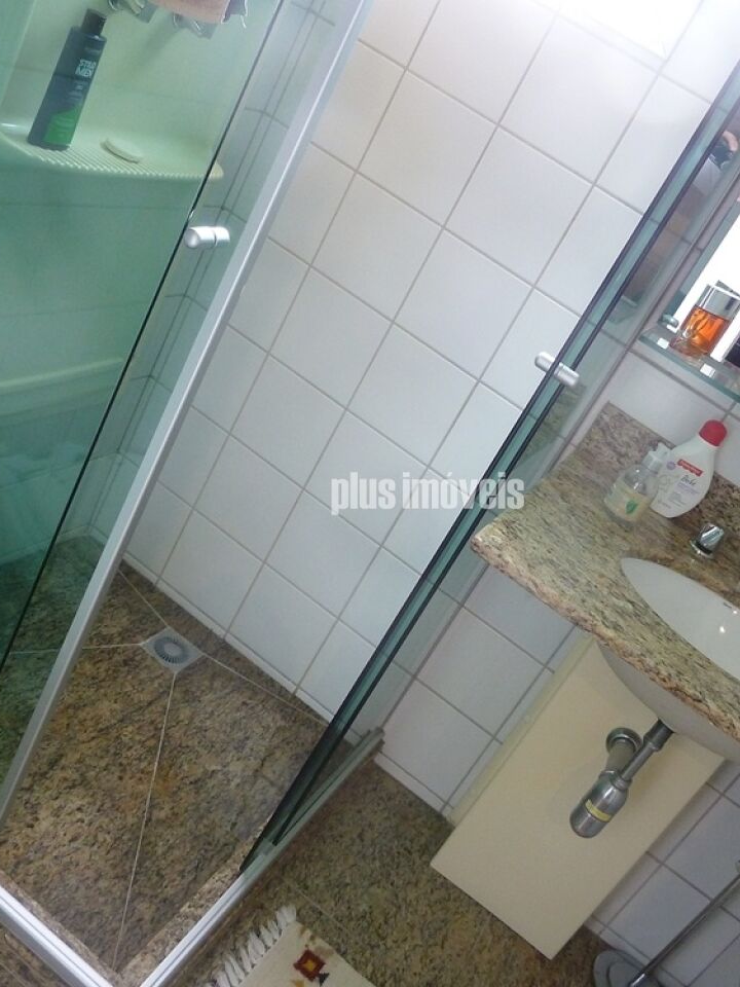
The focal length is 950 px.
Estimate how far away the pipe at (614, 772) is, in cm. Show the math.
Endpoints: (657, 721), (577, 836)
True size ≈ 22.7 cm
Apparent size = √((657 − 577)² + (836 − 721)²) = 140 px
Depth = focal length × true size ÷ apparent size = 950 × 22.7 ÷ 140 = 154.0 cm
